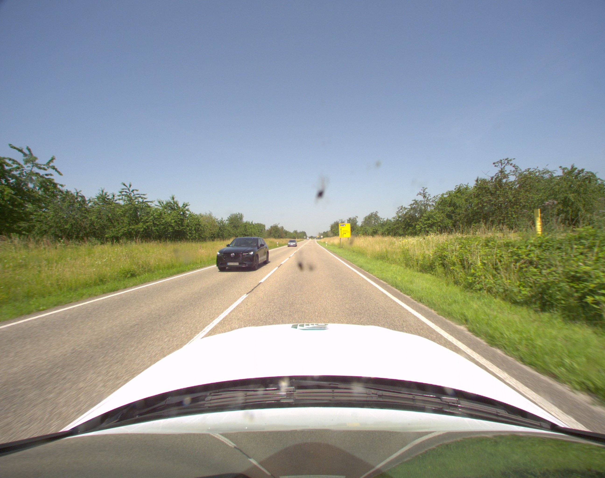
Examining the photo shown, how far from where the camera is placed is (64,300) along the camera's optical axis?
5910 mm

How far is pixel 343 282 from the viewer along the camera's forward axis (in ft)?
25.8

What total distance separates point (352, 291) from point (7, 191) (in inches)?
730

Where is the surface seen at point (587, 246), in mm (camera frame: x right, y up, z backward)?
(6703, -198, -5403)

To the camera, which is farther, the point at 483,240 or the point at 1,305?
the point at 483,240

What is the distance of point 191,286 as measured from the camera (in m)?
7.63

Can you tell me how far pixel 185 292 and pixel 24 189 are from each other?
17146 millimetres

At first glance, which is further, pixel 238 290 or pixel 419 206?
pixel 419 206

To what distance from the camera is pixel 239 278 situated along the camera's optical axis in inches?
353

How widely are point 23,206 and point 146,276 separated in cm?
1194

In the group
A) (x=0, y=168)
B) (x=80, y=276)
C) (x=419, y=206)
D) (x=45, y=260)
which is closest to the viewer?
(x=80, y=276)

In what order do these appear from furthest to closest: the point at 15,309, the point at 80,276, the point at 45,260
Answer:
the point at 45,260, the point at 80,276, the point at 15,309

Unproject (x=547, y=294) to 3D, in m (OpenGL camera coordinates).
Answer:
(4.78, -1.11, -4.49)

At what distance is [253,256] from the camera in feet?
38.3

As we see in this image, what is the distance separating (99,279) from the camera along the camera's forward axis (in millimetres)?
8657

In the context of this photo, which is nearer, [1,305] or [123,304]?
[123,304]

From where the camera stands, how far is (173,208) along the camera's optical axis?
32396 mm

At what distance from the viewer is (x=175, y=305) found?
5415 millimetres

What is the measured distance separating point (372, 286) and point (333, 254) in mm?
14470

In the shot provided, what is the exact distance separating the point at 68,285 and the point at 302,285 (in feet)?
25.6

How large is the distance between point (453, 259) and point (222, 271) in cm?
978

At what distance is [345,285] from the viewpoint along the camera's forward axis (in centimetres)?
747

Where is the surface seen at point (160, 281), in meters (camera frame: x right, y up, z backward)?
(-5.53, -1.63, -8.58)
